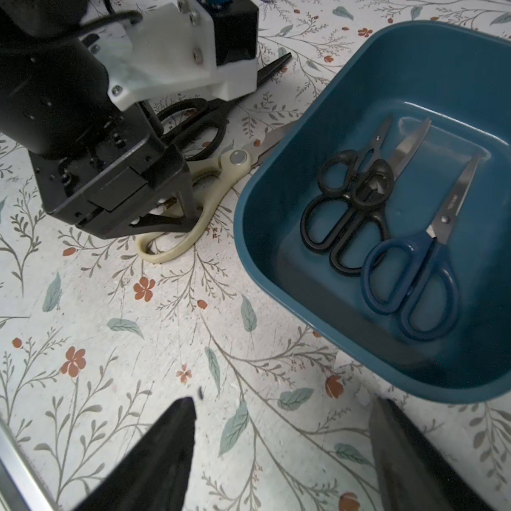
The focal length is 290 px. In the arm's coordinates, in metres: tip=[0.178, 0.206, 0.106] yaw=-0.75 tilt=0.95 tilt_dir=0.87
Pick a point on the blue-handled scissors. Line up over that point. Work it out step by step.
Blue-handled scissors: pixel (424, 245)
Spot straight below the gripper: (296, 413)
Error right in the image: about 0.093 m
Error up in the image: about 0.099 m
Image right, in the arm's axes = (cos(yaw), sin(yaw)) = (cos(-0.75), sin(-0.75)) = (0.732, -0.682)
Image up, in the arm's axes = (-sin(yaw), cos(yaw)) = (0.682, 0.732)
Move = error right * image right + error up * image up = 0.093 * (0.732, -0.682) + 0.099 * (0.682, 0.732) = (0.136, 0.009) m
Goal = tip + move = (0.178, 0.206) + (0.136, 0.009) = (0.314, 0.215) m
Length of the move = sqrt(0.136^2 + 0.009^2) = 0.136 m
Lined up to begin with (within 0.02 m)? 0.136 >= 0.02, so no
